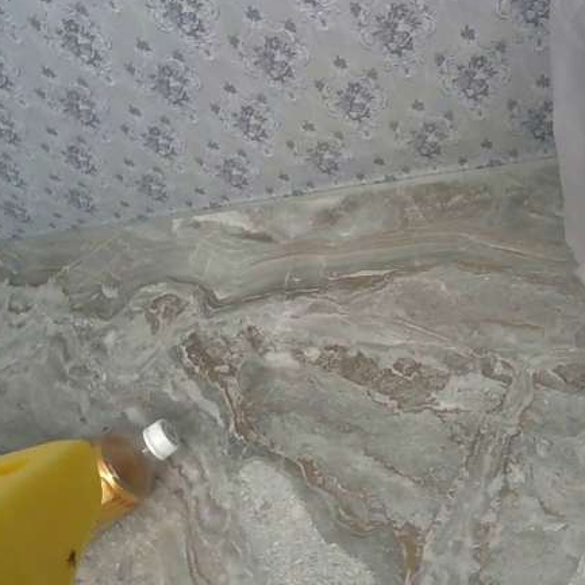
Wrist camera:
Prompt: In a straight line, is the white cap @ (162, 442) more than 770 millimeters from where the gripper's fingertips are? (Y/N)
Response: N

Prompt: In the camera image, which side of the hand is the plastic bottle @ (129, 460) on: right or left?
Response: Left

